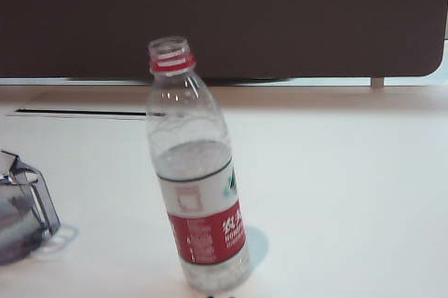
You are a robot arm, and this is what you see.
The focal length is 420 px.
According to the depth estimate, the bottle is 32.1 cm from the camera.
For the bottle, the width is 6.0 cm.
